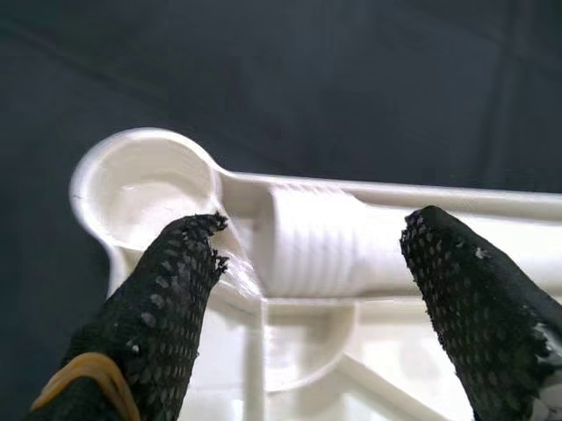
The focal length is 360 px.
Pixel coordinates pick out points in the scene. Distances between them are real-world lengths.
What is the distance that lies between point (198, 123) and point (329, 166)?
3.24 inches

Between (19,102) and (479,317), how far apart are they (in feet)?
0.785

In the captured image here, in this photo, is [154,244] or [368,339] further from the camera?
[368,339]

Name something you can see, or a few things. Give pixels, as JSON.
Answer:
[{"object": "loose leg", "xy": [325, 241]}]

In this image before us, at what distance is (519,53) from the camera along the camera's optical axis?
1.045 ft

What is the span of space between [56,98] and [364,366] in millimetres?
218

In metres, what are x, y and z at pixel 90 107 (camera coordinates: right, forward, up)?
(-0.108, 0.207, 0.058)

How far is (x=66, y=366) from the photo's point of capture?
0.184 ft

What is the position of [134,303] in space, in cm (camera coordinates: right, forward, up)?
(-2.5, 6.4, -1.7)

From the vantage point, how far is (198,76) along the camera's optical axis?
0.233 meters

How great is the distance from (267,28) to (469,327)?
0.253 m

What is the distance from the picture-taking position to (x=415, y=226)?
0.095m

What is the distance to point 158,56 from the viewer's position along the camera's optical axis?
0.235 metres

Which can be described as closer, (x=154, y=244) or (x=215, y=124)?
(x=154, y=244)

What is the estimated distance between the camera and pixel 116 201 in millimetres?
173

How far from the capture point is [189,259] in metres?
0.080

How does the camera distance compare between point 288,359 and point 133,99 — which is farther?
point 133,99

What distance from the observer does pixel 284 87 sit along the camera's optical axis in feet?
0.795
